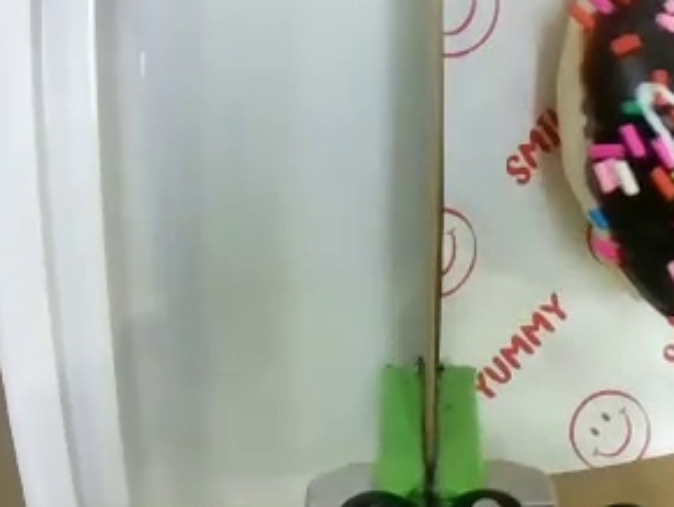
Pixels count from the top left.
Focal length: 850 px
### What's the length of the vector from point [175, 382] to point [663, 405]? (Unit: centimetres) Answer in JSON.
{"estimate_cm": 10.2}

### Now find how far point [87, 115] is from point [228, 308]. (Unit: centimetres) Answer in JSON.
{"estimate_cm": 4.6}

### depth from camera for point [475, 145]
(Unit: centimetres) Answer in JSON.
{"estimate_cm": 15.3}

